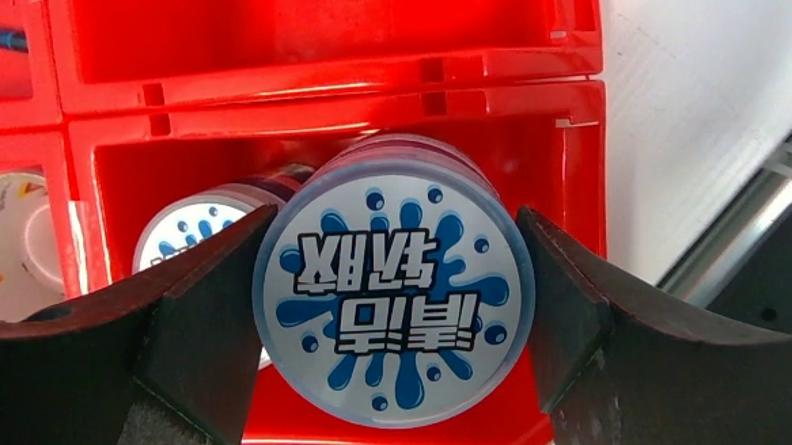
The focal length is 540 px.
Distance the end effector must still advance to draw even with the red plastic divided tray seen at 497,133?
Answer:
roughly 6.8 cm
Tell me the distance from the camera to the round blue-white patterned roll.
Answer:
roughly 11.1 cm
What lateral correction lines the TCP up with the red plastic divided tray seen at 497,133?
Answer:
right 3.8 cm
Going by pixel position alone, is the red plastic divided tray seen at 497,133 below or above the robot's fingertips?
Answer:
above
